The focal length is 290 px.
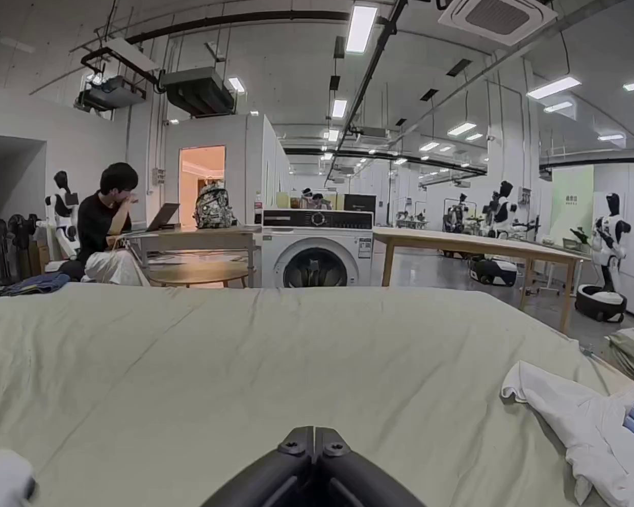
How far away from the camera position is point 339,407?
0.37m

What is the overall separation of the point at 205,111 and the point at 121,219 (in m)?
5.32

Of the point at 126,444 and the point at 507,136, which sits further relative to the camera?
the point at 507,136

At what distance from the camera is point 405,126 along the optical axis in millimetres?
8108

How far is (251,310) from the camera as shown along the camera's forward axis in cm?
74.3

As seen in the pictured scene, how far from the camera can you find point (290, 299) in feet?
2.77

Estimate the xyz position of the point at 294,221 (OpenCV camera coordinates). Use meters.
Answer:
(-0.118, -0.167, 1.507)

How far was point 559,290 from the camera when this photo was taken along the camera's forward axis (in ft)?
11.49

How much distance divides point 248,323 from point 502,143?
7.08 metres

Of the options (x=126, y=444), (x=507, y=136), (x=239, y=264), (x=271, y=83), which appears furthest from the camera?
(x=271, y=83)

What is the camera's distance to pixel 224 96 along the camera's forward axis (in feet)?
17.90

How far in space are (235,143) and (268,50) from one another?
8.913ft

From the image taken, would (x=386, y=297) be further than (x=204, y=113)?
No

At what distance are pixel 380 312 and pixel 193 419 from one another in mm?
550

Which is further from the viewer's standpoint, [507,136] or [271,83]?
[271,83]

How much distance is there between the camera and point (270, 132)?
271.83 inches

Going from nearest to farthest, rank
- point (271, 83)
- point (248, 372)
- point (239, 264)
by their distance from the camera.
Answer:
point (248, 372) → point (239, 264) → point (271, 83)

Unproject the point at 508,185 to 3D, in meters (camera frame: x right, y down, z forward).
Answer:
(2.830, -1.125, 3.707)

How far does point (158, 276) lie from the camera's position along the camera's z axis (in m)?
1.70

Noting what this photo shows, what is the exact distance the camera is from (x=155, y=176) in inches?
225.51

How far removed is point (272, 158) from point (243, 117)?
1.54m

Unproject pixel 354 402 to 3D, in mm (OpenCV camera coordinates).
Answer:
(56, 212, 377)

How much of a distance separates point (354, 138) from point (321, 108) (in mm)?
1311
